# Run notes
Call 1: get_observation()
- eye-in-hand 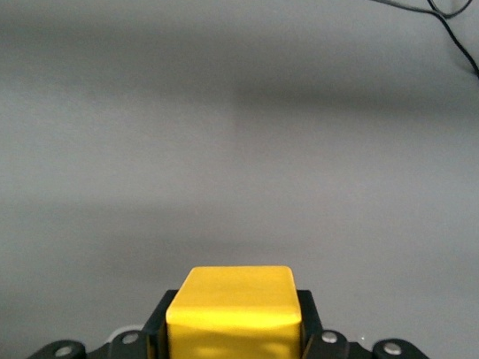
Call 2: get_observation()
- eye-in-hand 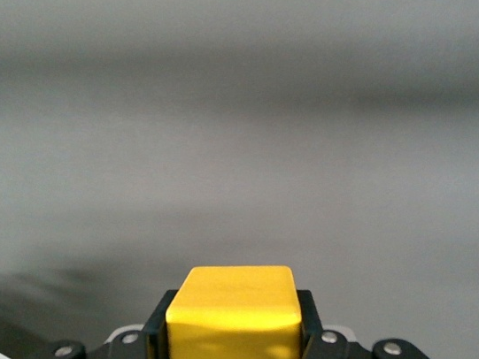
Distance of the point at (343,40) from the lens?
45.0 centimetres
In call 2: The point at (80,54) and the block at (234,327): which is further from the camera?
the point at (80,54)
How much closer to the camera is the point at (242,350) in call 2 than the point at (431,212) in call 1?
33.1 centimetres
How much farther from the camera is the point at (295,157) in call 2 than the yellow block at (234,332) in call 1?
35.8 centimetres
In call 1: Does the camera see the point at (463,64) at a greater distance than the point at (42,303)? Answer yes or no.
no
